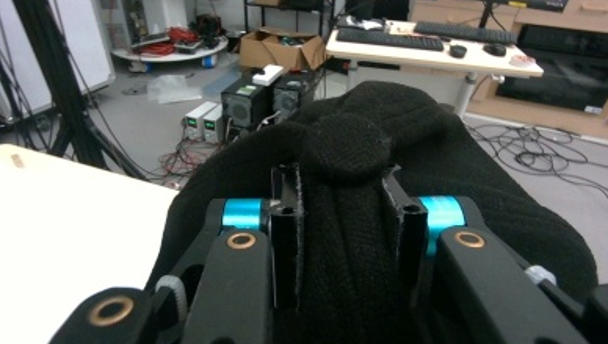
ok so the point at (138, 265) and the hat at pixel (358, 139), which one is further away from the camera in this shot the point at (138, 265)
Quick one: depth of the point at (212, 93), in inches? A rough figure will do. 95 inches
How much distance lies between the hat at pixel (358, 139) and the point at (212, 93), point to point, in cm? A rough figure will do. 247 centimeters
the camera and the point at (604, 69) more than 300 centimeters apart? no
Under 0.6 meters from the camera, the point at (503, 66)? no
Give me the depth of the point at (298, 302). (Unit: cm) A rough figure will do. 8 centimeters
